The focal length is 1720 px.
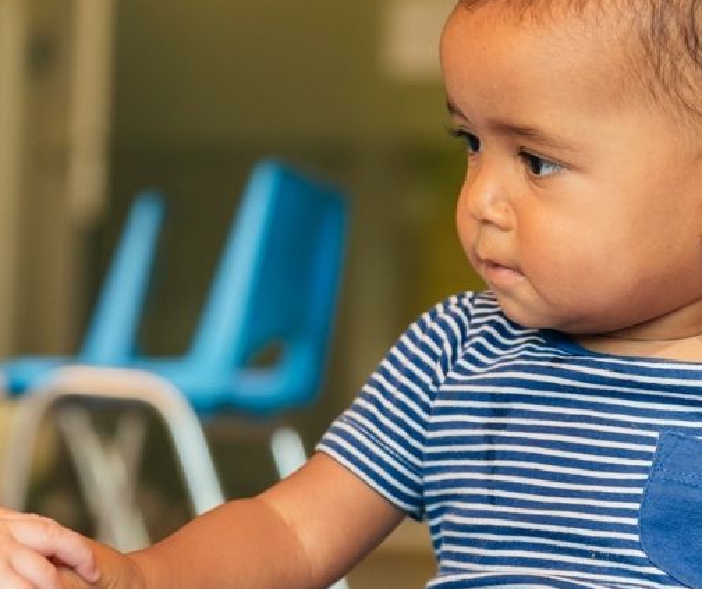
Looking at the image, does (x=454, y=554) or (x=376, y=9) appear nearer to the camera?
(x=454, y=554)

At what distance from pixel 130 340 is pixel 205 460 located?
0.63 metres

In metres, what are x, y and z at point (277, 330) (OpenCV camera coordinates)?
(-0.12, 0.06, 2.73)

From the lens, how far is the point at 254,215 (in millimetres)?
2562

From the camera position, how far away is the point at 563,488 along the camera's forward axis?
89cm

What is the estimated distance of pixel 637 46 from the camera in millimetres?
874

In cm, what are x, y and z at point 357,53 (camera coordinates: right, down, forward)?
(2, -68, 481)

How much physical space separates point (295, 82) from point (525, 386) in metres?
3.99

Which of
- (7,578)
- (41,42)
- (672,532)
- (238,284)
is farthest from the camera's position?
(41,42)

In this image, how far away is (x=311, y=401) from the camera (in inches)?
109

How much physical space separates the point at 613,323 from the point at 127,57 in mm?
4213

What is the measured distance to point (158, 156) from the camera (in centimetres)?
497

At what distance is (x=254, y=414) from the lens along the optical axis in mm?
2718

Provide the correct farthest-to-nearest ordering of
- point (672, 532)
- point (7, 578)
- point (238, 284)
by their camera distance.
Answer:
1. point (238, 284)
2. point (672, 532)
3. point (7, 578)

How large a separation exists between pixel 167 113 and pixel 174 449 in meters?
0.97

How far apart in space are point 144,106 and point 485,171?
415cm

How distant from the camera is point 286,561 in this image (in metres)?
0.93

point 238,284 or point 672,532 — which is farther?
point 238,284

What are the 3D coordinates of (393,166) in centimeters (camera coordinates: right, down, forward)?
(12, -36, 484)

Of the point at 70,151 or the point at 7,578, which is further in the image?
the point at 70,151

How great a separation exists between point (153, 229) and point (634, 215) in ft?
8.03

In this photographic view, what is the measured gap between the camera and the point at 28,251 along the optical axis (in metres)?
4.81

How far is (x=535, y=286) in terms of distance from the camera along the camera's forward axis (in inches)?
35.0
